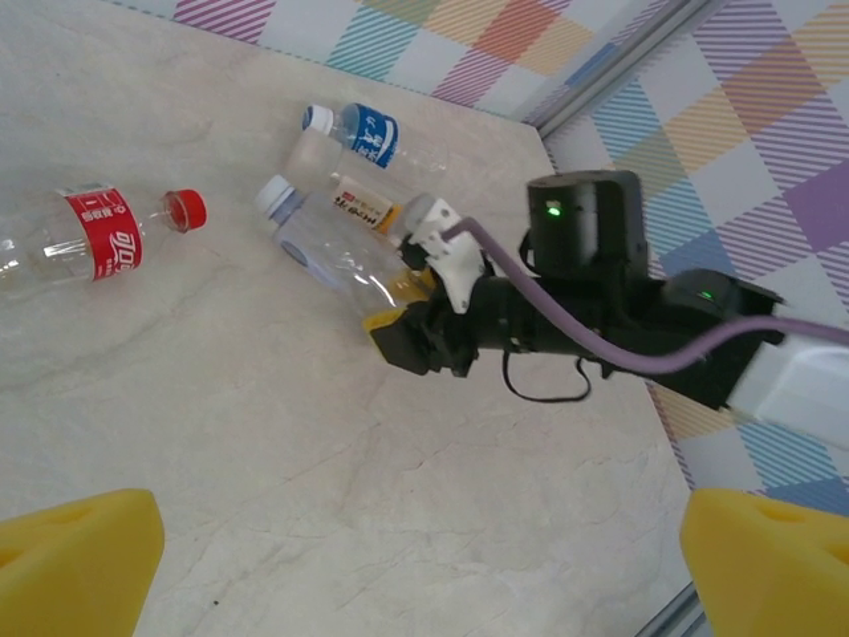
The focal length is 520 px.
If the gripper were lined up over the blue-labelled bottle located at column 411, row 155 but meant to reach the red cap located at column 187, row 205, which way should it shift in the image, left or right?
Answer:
left
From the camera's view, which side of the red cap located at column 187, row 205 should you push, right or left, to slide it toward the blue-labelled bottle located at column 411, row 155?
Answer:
left
